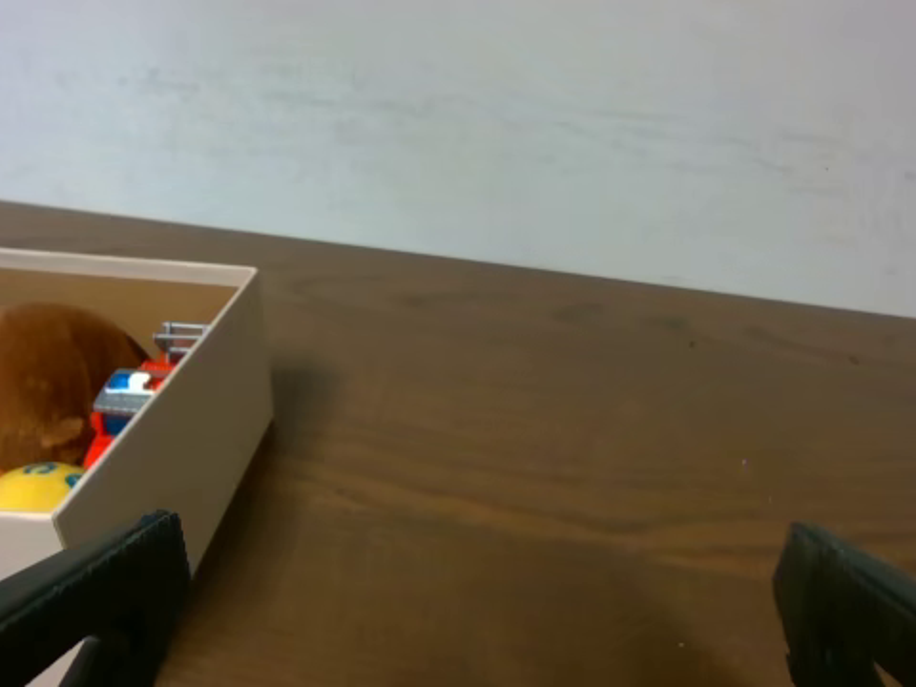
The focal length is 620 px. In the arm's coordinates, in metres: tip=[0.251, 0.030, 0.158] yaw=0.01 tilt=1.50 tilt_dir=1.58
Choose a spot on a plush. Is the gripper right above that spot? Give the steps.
Plush: at (29, 384)
Where the gripper would land: below the image
Offset right in the image: about -0.200 m
Offset up in the image: about 0.168 m
Image right, in the arm's axes = (cos(yaw), sin(yaw)) = (cos(0.01), sin(0.01)) = (1.000, 0.010)
Image up, in the arm's axes = (-sin(yaw), cos(yaw)) = (-0.010, 1.000)
Move = offset right * image right + offset up * image up = -0.200 * (1.000, 0.010) + 0.168 * (-0.010, 1.000) = (-0.202, 0.166) m
New position = tip + move = (0.251, 0.030) + (-0.202, 0.166) = (0.049, 0.196) m
Distance to move = sqrt((-0.202)^2 + 0.166^2) = 0.261 m
Lined up (within 0.02 m)? 0.261 >= 0.02, so no
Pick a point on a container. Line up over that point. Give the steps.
Container: at (155, 479)
Where the gripper would land: below the image
Offset right in the image: about -0.119 m
Offset up in the image: about 0.114 m
Image right, in the arm's axes = (cos(yaw), sin(yaw)) = (cos(0.01), sin(0.01)) = (1.000, 0.010)
Image up, in the arm's axes = (-sin(yaw), cos(yaw)) = (-0.010, 1.000)
Move = offset right * image right + offset up * image up = -0.119 * (1.000, 0.010) + 0.114 * (-0.010, 1.000) = (-0.120, 0.113) m
New position = tip + move = (0.251, 0.030) + (-0.120, 0.113) = (0.131, 0.143) m
Distance to move = sqrt((-0.120)^2 + 0.113^2) = 0.165 m
Lined up to begin with (within 0.02 m)? 0.165 >= 0.02, so no
